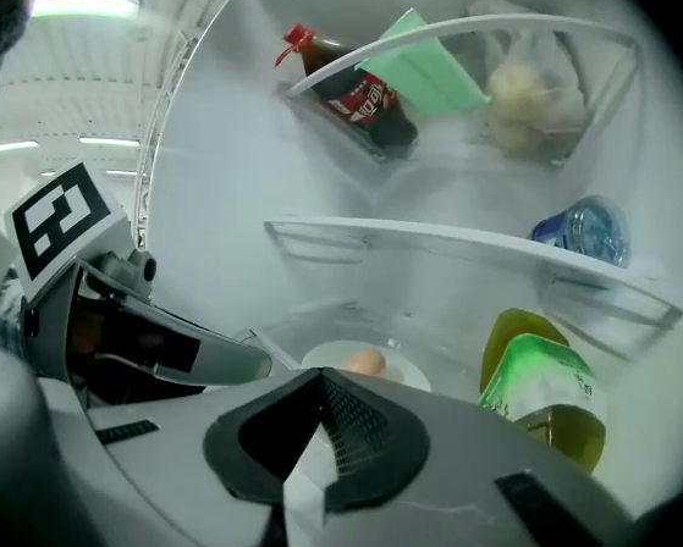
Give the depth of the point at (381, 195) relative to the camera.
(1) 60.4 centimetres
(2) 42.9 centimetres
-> 2
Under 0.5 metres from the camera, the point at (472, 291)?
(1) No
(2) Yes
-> 2
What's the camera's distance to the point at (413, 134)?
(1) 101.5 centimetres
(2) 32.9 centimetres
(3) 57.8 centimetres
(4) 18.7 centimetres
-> 2
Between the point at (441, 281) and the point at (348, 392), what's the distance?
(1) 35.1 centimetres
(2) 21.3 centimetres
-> 1
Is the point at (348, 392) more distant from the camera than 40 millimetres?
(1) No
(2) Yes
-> 2
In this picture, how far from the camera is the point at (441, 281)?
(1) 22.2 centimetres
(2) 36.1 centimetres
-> 2
